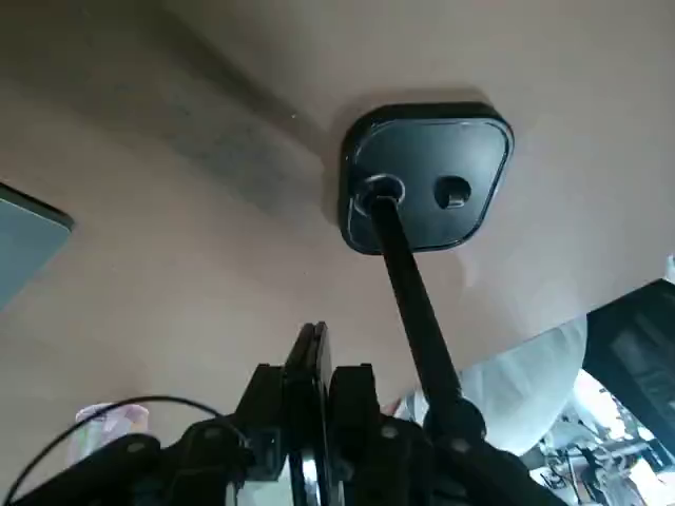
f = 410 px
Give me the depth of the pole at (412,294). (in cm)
About 23.8 cm
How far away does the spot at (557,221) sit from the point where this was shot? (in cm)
About 39.4 cm
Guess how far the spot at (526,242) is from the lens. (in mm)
About 412 mm
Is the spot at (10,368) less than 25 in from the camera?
Yes
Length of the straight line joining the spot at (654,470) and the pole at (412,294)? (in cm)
About 552.8 cm
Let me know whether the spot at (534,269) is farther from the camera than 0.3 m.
Yes
